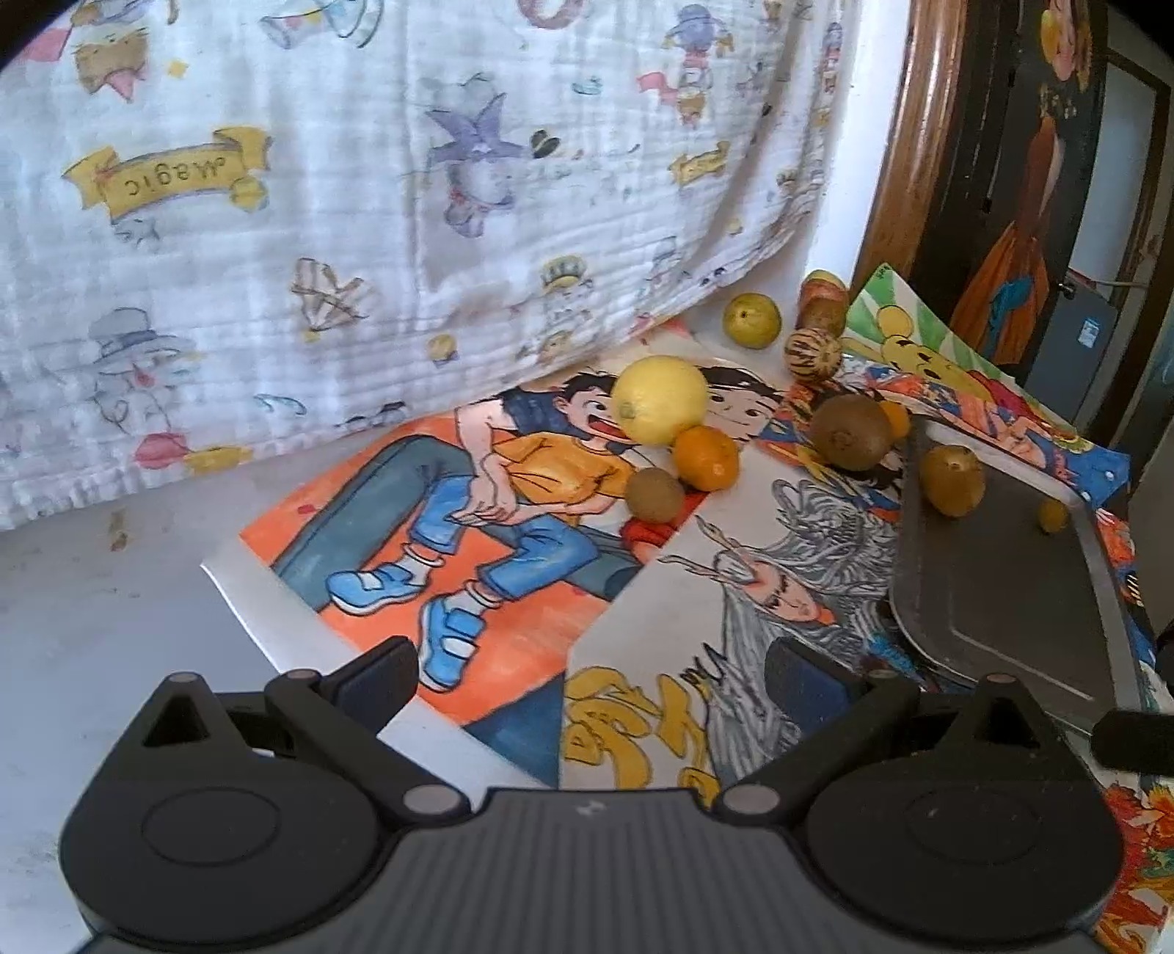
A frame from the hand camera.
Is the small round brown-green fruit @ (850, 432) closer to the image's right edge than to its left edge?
yes
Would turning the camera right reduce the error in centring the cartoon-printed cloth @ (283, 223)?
no
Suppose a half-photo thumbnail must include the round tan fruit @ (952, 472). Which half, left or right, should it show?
right
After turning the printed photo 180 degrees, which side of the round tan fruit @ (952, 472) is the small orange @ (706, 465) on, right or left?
right
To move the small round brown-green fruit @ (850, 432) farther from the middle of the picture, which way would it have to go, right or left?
right
